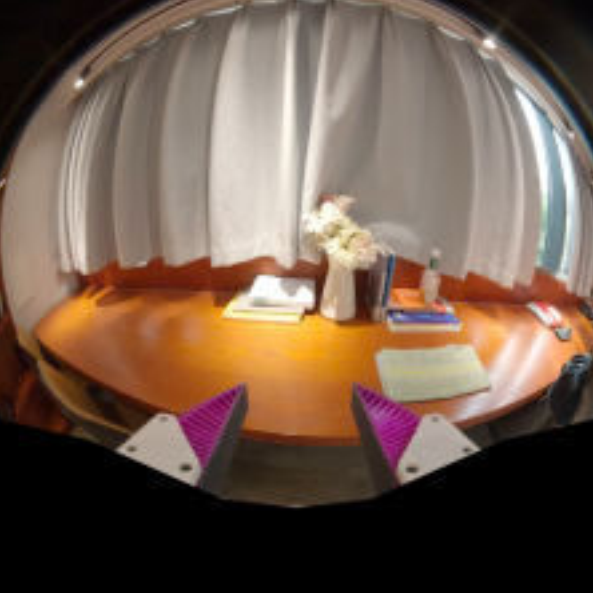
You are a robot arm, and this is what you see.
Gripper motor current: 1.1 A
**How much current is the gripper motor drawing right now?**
The gripper motor is drawing 1.1 A.

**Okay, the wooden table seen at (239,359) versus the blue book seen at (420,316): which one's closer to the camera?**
the wooden table

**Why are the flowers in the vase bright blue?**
They're not blue; they're creamy white.

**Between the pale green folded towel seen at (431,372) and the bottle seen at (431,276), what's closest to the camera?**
Closer: the pale green folded towel

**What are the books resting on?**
A wooden table.

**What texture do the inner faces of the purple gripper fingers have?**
Ridged

